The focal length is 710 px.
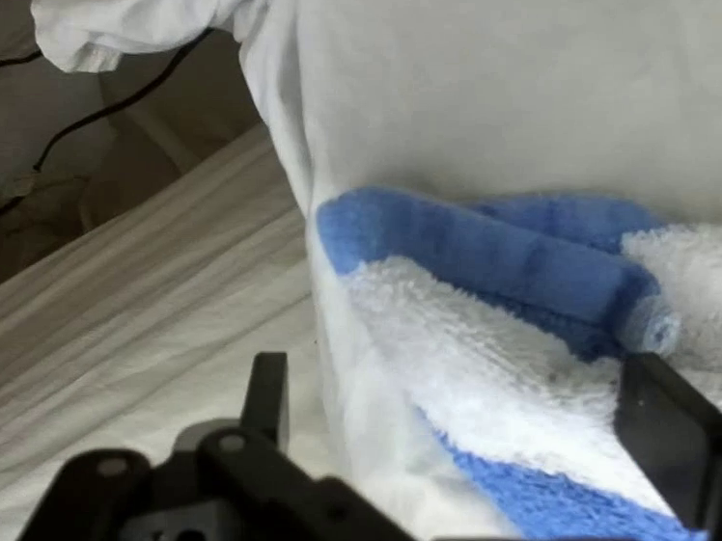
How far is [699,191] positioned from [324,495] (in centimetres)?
14.6

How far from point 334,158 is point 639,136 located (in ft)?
0.26

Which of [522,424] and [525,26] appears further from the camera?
[525,26]

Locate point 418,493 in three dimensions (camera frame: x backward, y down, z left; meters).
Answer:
(-0.199, 0.063, -0.016)

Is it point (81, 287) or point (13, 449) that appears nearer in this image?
point (13, 449)

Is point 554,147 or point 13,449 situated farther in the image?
point 13,449

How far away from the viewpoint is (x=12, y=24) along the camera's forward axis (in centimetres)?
77.1

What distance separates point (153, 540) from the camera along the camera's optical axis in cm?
10.9

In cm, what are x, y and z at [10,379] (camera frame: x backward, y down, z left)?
(-34.5, 5.5, 17.6)

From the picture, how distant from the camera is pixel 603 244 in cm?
17.6

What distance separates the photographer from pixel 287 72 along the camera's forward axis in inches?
7.12

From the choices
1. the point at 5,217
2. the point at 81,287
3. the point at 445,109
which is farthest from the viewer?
the point at 5,217

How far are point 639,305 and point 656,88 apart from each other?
5.9 centimetres

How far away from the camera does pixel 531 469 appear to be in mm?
158

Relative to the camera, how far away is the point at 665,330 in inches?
6.65

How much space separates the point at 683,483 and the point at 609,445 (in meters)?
0.01

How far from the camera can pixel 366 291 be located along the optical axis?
0.488ft

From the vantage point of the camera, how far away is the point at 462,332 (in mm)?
144

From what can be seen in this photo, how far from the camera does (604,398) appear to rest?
0.15 m

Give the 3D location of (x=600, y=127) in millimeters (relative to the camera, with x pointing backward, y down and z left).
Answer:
(-182, -36, -60)

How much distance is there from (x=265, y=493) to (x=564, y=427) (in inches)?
2.90

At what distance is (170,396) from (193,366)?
0.01 meters

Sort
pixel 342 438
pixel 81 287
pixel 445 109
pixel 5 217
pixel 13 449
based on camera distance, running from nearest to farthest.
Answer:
pixel 445 109, pixel 342 438, pixel 13 449, pixel 81 287, pixel 5 217
